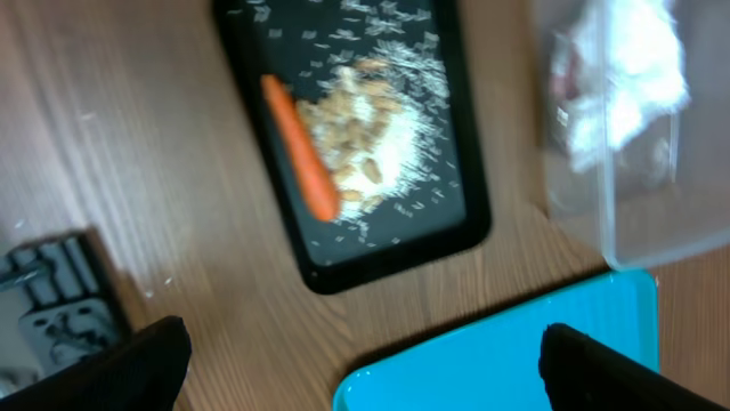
- Tell me how far into the scene the teal tray @ [479, 365] sits, measured from the camera. In cm, please. Number only.
= 44.8
- In this picture, how far from the camera is the tub @ [639, 148], in cm? Number only.
= 40.4
- From the camera's viewpoint, is the spot at pixel [390, 58] closer in than the spot at pixel [683, 184]? (yes/no)
= Yes
